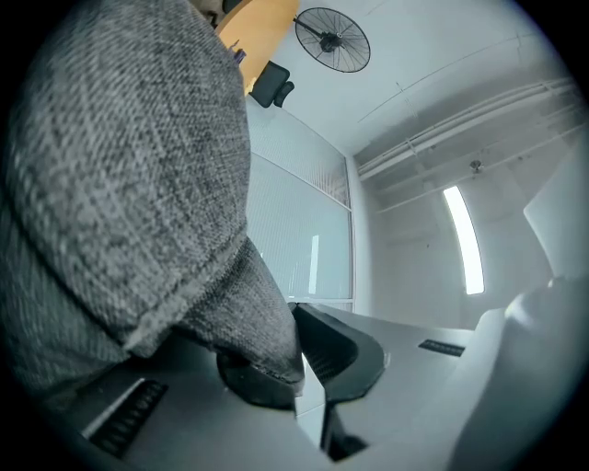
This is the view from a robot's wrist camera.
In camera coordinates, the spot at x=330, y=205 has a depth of 1.48m.
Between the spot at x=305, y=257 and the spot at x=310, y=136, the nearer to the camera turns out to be the spot at x=305, y=257.
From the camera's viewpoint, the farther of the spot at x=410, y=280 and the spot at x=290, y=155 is the spot at x=410, y=280.
